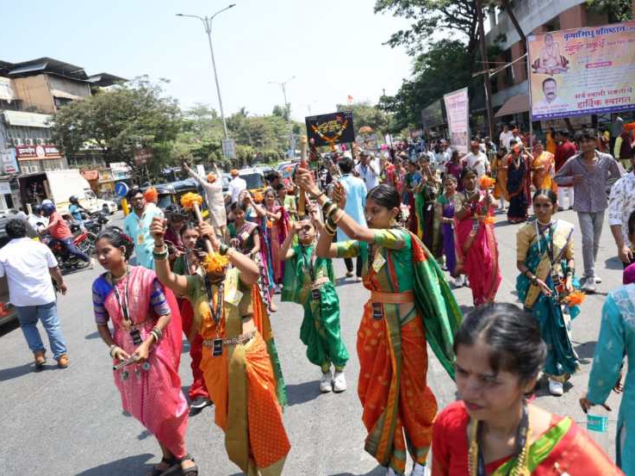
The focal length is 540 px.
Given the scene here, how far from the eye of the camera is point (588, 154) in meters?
6.70

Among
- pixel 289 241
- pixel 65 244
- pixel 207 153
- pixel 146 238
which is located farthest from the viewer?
pixel 207 153

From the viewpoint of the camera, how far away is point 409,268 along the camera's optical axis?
3.24 m

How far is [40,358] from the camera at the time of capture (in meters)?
6.50

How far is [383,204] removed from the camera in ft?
10.7

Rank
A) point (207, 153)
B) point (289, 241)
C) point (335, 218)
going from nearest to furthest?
point (335, 218)
point (289, 241)
point (207, 153)

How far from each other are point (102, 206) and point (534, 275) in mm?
30160

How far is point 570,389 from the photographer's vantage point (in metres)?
4.16

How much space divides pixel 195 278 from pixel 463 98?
1232cm

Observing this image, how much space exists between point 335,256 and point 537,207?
6.24ft

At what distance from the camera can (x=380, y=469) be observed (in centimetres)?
347

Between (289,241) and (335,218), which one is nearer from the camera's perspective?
(335,218)

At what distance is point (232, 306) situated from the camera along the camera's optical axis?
127 inches

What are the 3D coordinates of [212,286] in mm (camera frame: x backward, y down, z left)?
(-3307, 294, 640)

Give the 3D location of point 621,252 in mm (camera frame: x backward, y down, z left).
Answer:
(-4233, 114, -2370)

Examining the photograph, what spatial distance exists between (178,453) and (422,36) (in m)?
34.0

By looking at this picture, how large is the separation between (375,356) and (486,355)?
6.02 feet

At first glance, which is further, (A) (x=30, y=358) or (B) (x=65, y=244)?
(B) (x=65, y=244)

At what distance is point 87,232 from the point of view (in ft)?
48.1

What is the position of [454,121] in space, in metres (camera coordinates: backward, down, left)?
(-15.06, -3.22, -3.80)

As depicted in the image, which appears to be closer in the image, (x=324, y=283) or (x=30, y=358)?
(x=324, y=283)

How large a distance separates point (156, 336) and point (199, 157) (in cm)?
4921

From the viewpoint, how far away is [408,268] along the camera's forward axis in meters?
3.24
